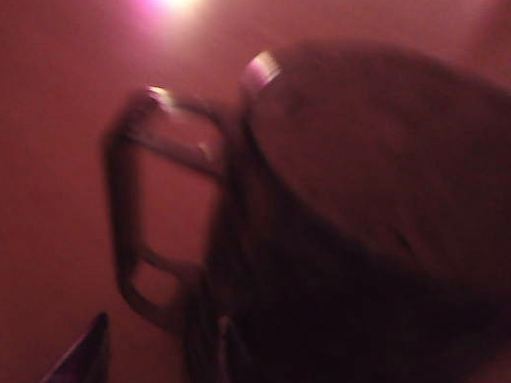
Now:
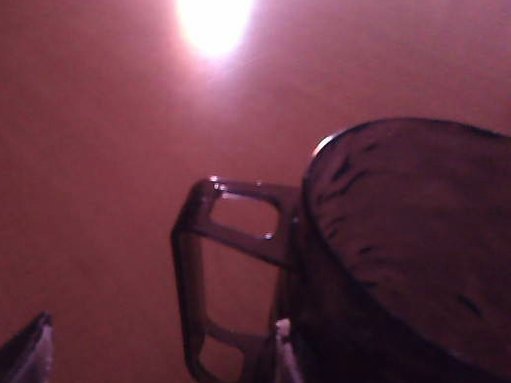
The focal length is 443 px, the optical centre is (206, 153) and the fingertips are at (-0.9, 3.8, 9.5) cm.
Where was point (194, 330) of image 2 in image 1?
[127, 253]
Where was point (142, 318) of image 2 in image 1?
[85, 248]
